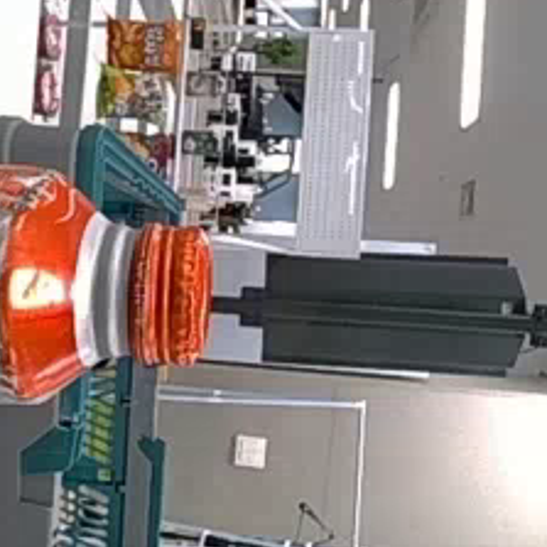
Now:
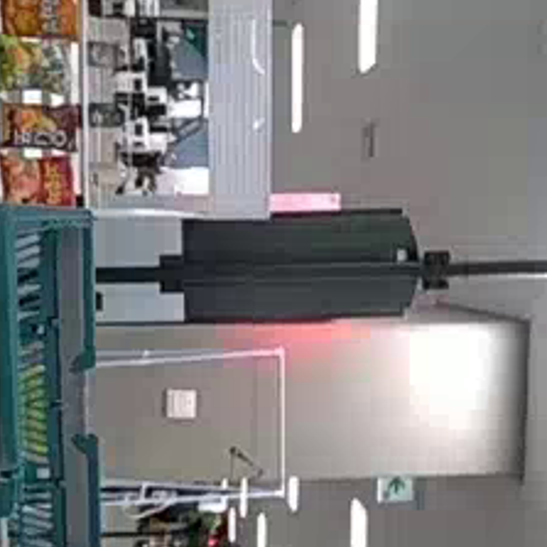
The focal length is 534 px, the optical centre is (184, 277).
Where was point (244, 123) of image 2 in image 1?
[338, 160]
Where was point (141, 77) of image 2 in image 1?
[233, 129]
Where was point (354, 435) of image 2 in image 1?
[441, 509]
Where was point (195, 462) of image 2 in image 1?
[260, 516]
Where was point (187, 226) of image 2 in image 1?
[272, 260]
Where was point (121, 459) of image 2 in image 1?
[183, 503]
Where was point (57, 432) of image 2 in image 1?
[123, 433]
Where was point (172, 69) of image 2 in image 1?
[264, 125]
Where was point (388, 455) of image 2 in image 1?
[485, 537]
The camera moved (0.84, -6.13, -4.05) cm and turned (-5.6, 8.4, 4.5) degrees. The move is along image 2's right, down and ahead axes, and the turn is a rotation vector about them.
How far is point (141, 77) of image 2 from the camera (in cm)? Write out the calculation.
Same point in image 1: (233, 129)
Lens distortion: small
Without the rotation = (233, 129) rotated by (5.6, -8.4, -4.5) degrees = (141, 71)
Disparity in y = 71 - 77 = -6 px, too small to triangulate
Estimated depth: about 769.9 cm
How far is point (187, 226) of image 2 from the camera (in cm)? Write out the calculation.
Same point in image 1: (272, 260)
Lens distortion: small
Without the rotation = (272, 260) rotated by (5.6, -8.4, -4.5) degrees = (190, 204)
Disparity in y = 204 - 226 = -22 px
Pixels from centre = 204 - 277 = -73 px
Depth = (focal length * move down - pixels from centre * move ahead) / disparity = (534 * (-6.13) - (-73) * (-4.05)) / (-22) = (-3273.42 - 295.65) / (-22) = -3569.07 / (-22) = 162.2 cm
